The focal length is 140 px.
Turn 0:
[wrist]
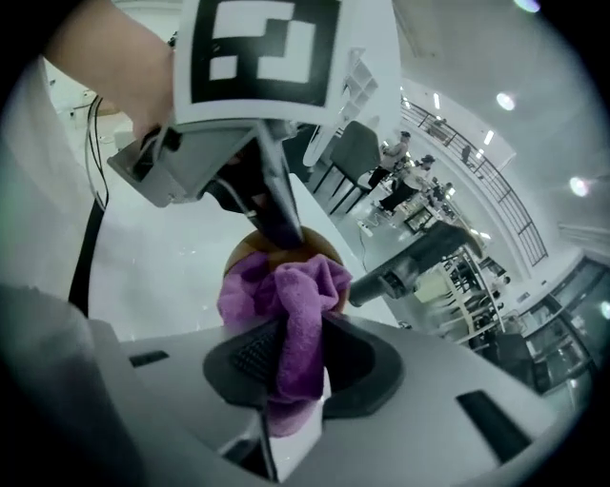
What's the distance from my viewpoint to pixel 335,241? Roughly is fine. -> 292 mm
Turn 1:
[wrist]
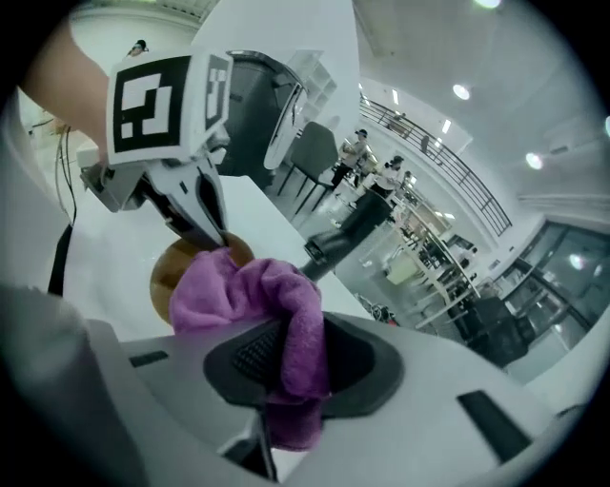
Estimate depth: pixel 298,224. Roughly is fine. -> 1311 mm
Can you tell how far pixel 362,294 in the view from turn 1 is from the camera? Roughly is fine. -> 1100 mm
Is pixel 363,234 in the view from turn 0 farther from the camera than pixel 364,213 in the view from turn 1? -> Yes
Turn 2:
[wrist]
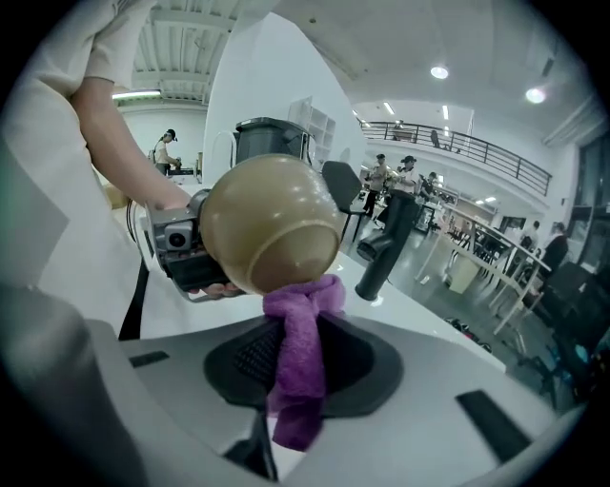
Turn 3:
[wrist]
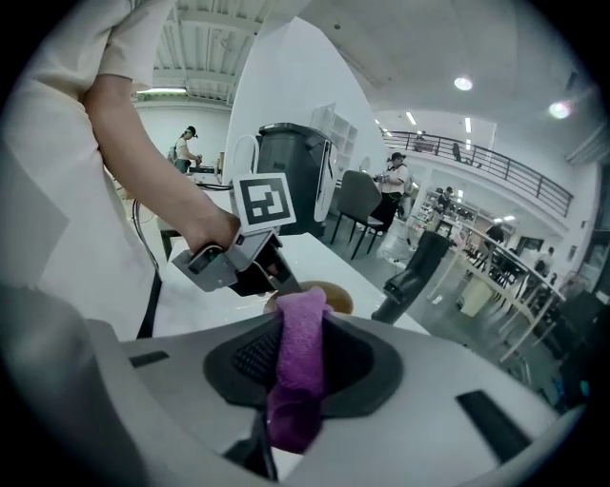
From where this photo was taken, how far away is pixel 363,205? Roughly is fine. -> 1109 mm
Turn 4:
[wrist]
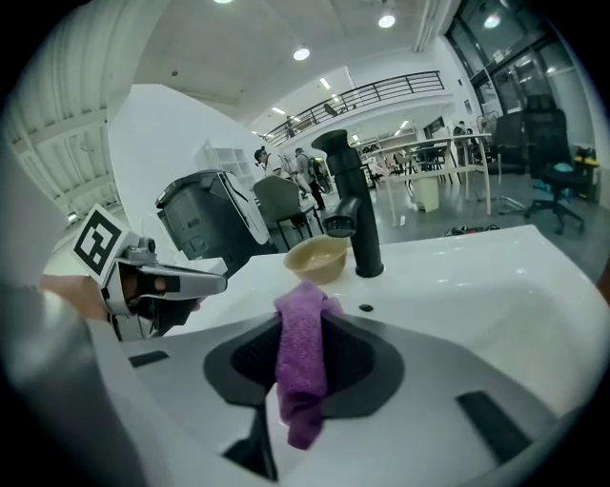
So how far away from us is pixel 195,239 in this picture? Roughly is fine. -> 872 mm
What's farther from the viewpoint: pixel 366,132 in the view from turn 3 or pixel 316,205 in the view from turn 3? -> Pixel 366,132 in the view from turn 3
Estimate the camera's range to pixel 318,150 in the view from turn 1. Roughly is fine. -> 995 mm
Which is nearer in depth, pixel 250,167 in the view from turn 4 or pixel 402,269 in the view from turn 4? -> Pixel 402,269 in the view from turn 4
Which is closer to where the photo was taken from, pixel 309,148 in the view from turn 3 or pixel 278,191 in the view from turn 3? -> Pixel 278,191 in the view from turn 3
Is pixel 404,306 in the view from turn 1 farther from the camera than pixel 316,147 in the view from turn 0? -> Yes
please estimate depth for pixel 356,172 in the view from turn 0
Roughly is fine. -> 1000 mm
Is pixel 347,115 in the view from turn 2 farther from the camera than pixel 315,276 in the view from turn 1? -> Yes
